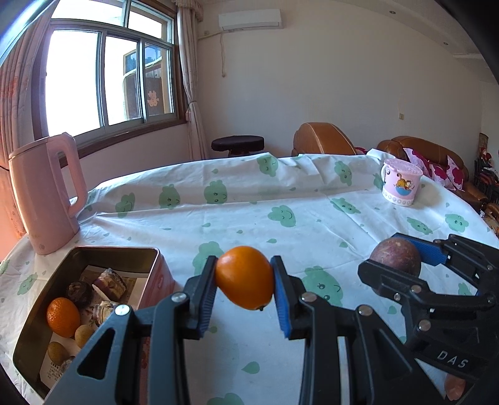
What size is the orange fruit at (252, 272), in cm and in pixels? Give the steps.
Actual span: about 3.1 cm
Endpoints: (226, 295), (267, 259)
Span in pixels = sqrt((267 - 226)^2 + (295 - 259)^2) = 55 px
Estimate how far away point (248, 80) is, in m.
1.973
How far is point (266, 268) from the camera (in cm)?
10.3
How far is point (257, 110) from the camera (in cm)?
215.9
